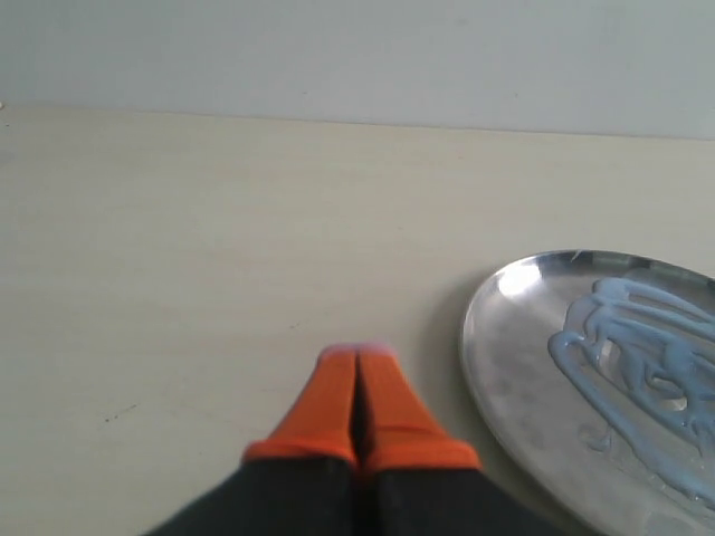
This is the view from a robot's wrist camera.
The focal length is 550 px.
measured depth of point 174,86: 0.626 meters
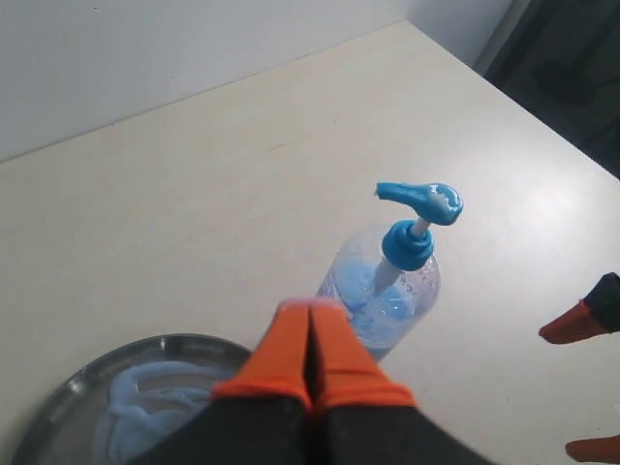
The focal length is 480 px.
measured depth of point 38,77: 0.508 meters
